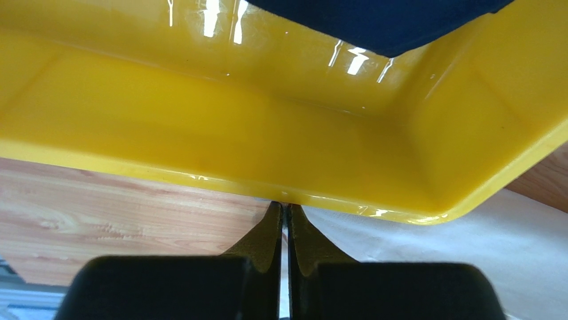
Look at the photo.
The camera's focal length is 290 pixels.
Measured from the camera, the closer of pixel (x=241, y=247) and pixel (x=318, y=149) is pixel (x=241, y=247).
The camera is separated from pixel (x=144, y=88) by 0.137 metres.
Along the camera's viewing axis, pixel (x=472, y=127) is 0.127 metres out.
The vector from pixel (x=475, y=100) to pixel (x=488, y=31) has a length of 0.030 metres.
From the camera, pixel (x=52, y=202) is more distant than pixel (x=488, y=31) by 0.109 metres.
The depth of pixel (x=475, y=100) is 0.127 metres.
